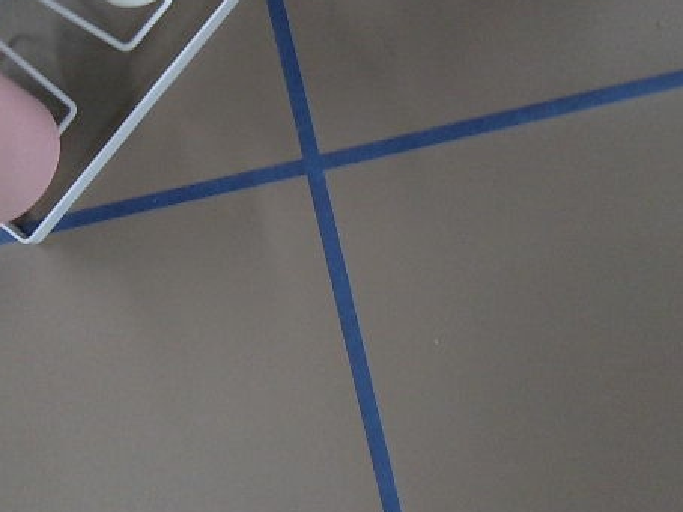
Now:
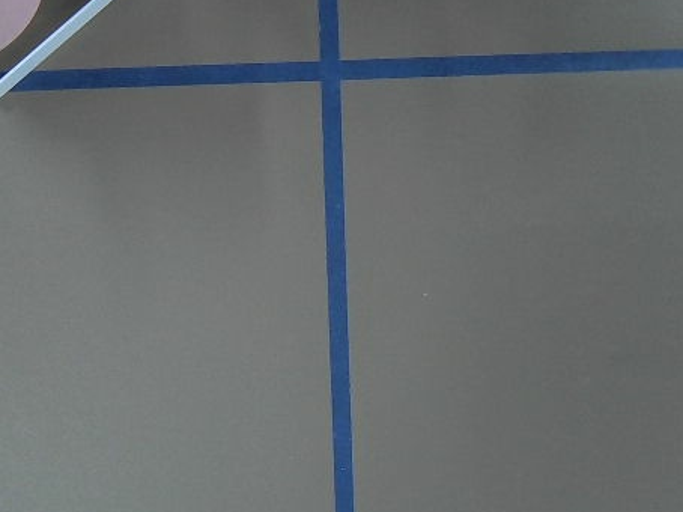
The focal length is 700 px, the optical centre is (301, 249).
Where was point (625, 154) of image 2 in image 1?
[593, 185]
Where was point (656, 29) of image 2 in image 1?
[596, 71]
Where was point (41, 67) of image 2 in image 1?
[72, 208]
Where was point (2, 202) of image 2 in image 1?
[55, 328]
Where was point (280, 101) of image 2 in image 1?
[275, 198]
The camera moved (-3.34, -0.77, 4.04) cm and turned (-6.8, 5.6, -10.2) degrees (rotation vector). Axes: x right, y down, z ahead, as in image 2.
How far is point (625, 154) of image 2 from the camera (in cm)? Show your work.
In image 1: (593, 185)
Lens distortion: small
Without the rotation = (593, 185) rotated by (6.8, -5.6, 10.2) degrees = (533, 150)
Parallax in x = 533 - 625 = -92 px
Pixels from centre = 533 - 301 = 232 px
Depth = (focal length * move right - pixels from centre * move ahead) / parallax = (700 * (-3.34) - 232 * 4.04) / (-92) = (-2338 - 937.28) / (-92) = -3275.28 / (-92) = 35.6 cm
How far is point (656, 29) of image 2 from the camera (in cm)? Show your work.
In image 1: (596, 71)
Lens distortion: small
Without the rotation = (596, 71) rotated by (6.8, -5.6, 10.2) degrees = (560, 38)
Parallax in x = 560 - 656 = -96 px
Pixels from centre = 560 - 301 = 259 px
Depth = (focal length * move right - pixels from centre * move ahead) / parallax = (700 * (-3.34) - 259 * 4.04) / (-96) = (-2338 - 1046.36) / (-96) = -3384.36 / (-96) = 35.3 cm
